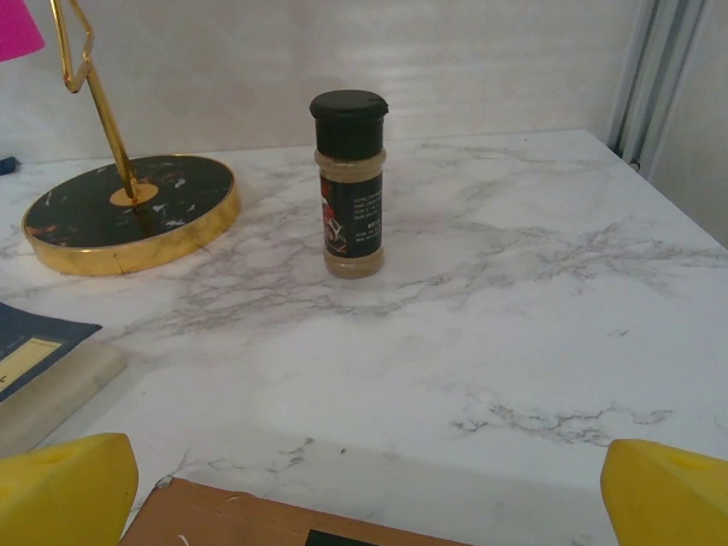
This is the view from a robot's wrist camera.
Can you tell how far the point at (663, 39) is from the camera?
Maybe 41.0 cm.
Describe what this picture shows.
A seasoning jar with a black lid stands on a white marble-patterned surface, with a gold lamp and a book to the left, a piece of brown cardboard at the front and yellow gripper fingers at the bottom corners.
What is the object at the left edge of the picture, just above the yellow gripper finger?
A book with a dark blue cover
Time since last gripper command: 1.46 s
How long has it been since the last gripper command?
It has been 1.46 s since the last gripper command.
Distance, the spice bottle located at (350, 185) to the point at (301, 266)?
My estimate is 7.6 cm.
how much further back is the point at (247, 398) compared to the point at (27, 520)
It's 16.1 cm farther away.
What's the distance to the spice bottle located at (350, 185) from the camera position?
Estimated at 26.1 cm.
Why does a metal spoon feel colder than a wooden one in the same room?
Metal conducts heat away from your hand faster than wood does.
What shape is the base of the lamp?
The lamp's base is a round, flat disc.
